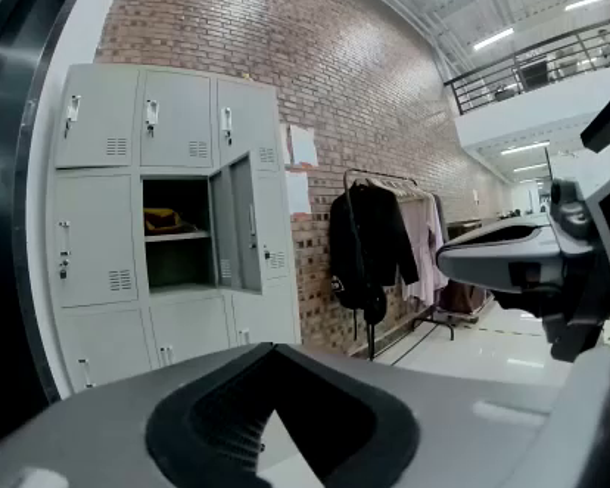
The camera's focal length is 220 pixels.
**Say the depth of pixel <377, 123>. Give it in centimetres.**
221.4

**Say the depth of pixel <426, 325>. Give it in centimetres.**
230.8

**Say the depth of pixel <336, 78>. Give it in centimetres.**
187.5

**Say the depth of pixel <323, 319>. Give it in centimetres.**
160.1

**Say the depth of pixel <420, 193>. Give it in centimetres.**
179.7

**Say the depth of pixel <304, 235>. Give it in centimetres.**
152.7

